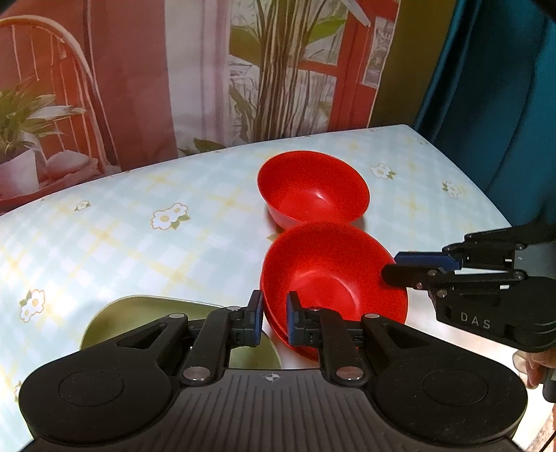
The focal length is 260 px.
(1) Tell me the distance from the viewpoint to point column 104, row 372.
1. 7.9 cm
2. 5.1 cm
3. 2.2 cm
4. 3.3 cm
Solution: 2
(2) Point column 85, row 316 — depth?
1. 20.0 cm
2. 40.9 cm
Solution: 1
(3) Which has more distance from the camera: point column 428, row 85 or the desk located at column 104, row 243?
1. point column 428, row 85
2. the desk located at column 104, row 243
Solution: 1
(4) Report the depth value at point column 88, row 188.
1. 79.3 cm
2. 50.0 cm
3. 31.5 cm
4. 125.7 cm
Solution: 3
